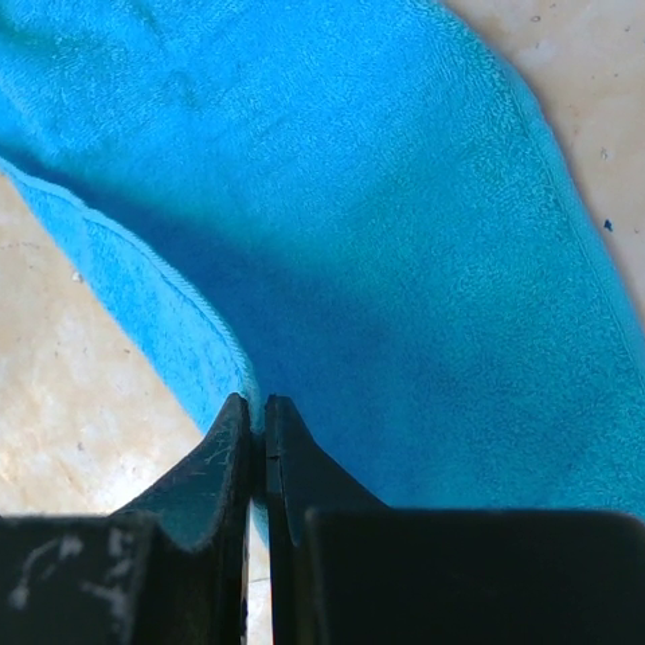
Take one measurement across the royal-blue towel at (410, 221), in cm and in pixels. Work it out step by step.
Physical size ≈ 18.1 cm
Edge pixels: (181, 401), (543, 118)
Apparent size = √((543 − 181)² + (401 − 118)²) = 459 px
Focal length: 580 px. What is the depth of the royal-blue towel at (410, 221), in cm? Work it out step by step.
Depth = focal length × physical size ÷ apparent size = 580 × 18.1 ÷ 459 = 22.9 cm
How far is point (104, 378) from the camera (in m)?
0.293
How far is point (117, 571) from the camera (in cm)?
3.2
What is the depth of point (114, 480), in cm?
29.7
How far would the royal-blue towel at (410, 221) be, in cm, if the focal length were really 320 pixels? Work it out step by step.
Depth = focal length × physical size ÷ apparent size = 320 × 18.1 ÷ 459 = 12.6 cm
